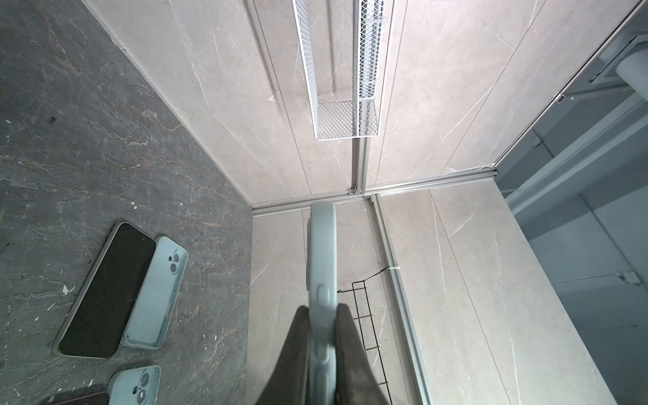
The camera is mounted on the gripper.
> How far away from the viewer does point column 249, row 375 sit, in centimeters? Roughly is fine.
approx. 67 cm
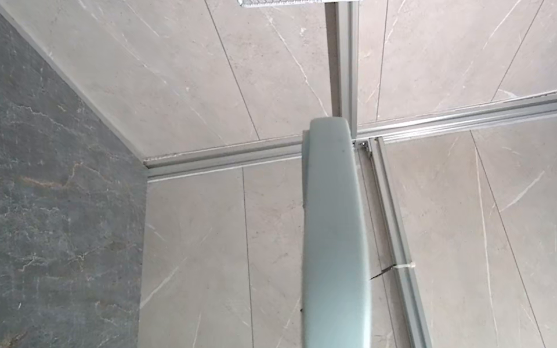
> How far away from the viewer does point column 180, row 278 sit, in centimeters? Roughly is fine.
approx. 78 cm
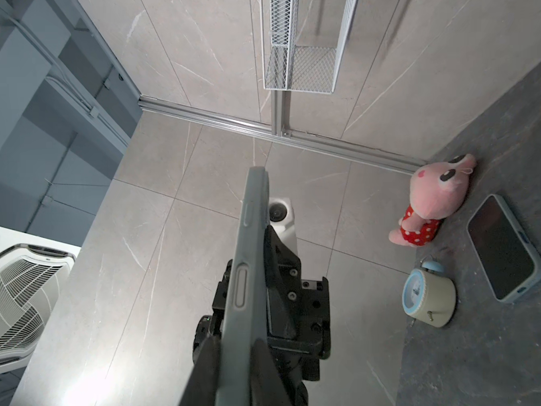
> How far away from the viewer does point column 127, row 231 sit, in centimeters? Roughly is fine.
approx. 81 cm
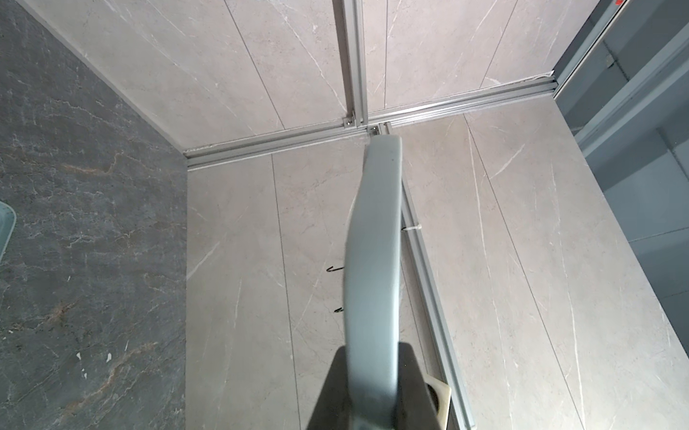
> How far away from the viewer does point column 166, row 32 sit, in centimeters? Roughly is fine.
approx. 51 cm
